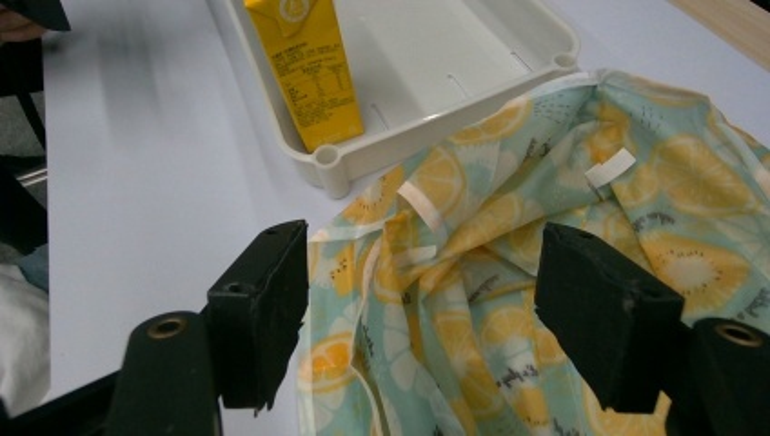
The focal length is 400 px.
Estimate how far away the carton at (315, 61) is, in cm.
21.9
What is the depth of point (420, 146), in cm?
25.7
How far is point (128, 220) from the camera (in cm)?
26.3
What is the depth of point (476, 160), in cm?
18.1
